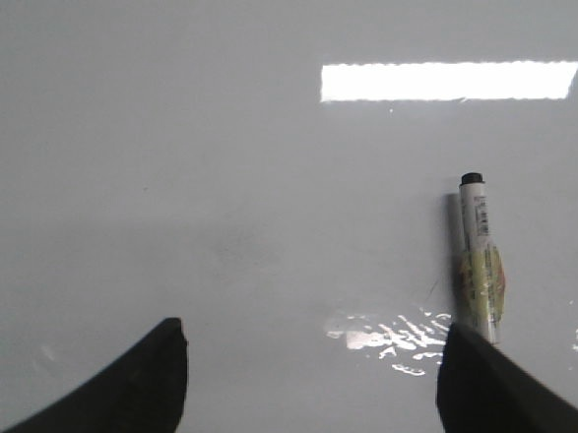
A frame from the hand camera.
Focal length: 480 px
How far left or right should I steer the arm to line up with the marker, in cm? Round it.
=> The left/right gap between the gripper fingers and the marker measures 10cm to the right.
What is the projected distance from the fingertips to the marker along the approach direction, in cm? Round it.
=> Along the tool axis, the marker sits beyond the tool tip by 17cm.
